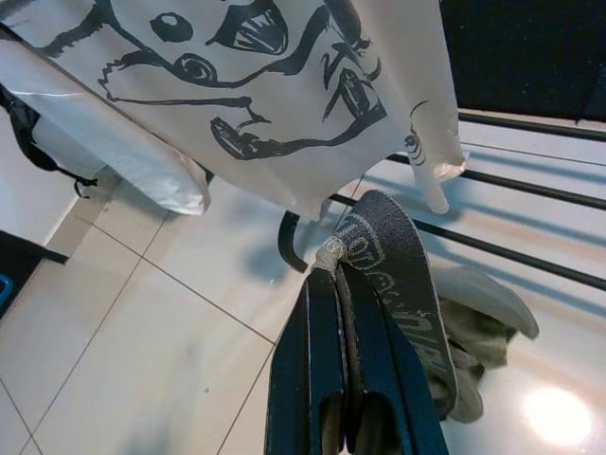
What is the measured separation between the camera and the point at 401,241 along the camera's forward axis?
0.361 feet

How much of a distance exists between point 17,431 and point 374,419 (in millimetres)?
1417

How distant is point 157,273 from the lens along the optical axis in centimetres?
109.3

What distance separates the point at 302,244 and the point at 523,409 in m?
0.526

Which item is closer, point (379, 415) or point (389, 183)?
point (379, 415)

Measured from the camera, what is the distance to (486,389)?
0.608 meters

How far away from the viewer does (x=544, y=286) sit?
630 mm

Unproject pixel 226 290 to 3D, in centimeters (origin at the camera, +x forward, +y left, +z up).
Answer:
(95.3, 18.5, -17.0)

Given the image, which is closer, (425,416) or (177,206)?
(425,416)

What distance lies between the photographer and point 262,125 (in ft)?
1.520

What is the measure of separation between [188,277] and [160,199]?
1.922ft

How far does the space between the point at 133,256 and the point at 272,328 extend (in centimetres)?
57.3

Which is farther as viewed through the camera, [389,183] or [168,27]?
[389,183]

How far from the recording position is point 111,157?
43.1 cm

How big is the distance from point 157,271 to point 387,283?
1080 millimetres

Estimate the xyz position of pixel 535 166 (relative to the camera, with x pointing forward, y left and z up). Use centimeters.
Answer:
(73.2, -45.4, 10.8)

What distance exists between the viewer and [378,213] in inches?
4.48

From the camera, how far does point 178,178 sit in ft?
1.561

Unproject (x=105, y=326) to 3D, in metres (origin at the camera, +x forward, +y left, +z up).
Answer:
(1.102, 0.566, -0.302)

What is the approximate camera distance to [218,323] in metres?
0.924

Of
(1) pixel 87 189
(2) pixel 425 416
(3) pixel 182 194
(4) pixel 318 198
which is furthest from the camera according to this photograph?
(1) pixel 87 189

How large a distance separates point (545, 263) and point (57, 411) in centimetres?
123.6

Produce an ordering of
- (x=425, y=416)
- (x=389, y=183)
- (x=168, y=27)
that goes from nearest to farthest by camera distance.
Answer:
(x=425, y=416), (x=168, y=27), (x=389, y=183)
